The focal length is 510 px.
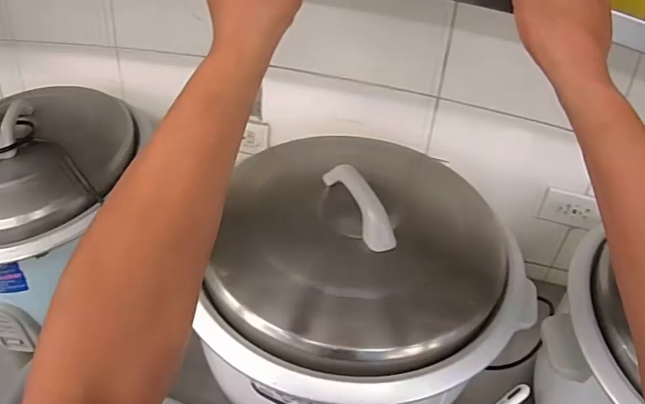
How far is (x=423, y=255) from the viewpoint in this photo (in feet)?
1.98

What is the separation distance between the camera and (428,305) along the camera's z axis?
1.999 feet

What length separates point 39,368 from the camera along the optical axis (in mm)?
223

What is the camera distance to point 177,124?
0.948 feet

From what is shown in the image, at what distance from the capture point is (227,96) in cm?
30.3

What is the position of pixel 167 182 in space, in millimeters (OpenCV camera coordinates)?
(-86, -11, 276)

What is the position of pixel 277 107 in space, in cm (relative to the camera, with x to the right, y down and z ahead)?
(-8.1, -17.2, 91.7)

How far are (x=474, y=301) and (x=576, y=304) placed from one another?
133 mm

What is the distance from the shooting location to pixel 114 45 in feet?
2.96

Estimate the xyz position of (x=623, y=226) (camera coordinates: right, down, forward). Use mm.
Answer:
(173, 13, 257)

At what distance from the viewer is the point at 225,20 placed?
0.32 metres

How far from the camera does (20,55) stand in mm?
977

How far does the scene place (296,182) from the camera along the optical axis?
65.7cm
